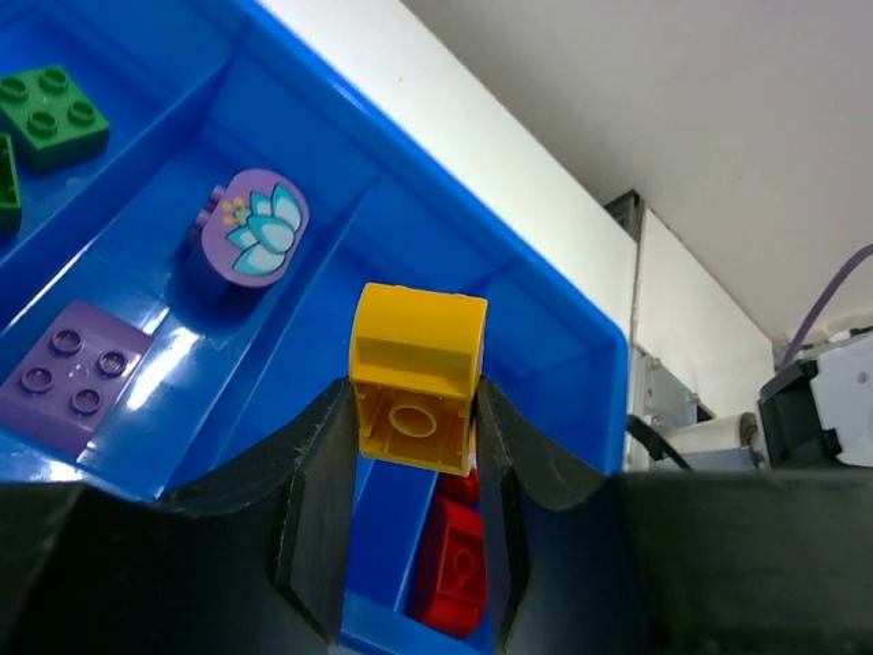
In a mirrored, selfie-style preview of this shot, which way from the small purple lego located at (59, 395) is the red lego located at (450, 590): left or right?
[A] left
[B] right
A
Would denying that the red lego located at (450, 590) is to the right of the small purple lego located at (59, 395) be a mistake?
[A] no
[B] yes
B
